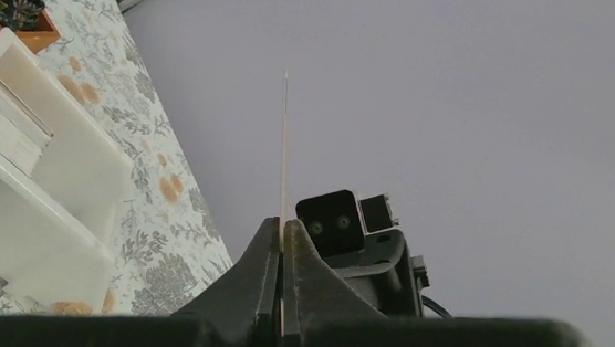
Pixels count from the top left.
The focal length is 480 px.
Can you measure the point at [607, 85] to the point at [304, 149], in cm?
46.4cm
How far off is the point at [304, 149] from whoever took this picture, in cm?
78.1cm
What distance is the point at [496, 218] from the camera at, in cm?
73.6cm
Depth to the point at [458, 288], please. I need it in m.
0.742m
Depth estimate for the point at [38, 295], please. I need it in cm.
33.1cm
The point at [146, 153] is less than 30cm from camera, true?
no
